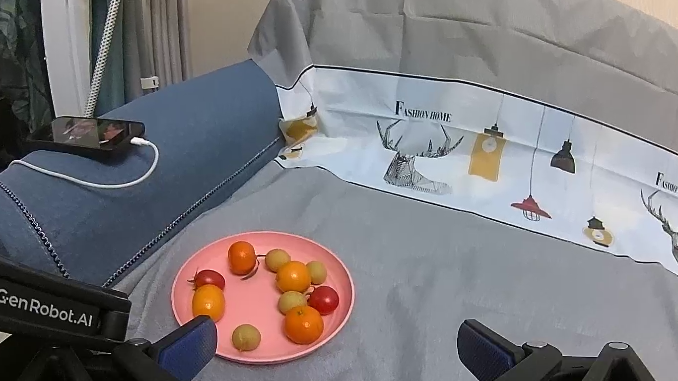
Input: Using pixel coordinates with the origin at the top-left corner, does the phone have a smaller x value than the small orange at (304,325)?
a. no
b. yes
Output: b.
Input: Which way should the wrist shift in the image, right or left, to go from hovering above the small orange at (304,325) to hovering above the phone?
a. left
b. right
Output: a.
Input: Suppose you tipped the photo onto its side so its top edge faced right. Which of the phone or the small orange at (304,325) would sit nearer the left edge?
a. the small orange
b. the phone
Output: a.
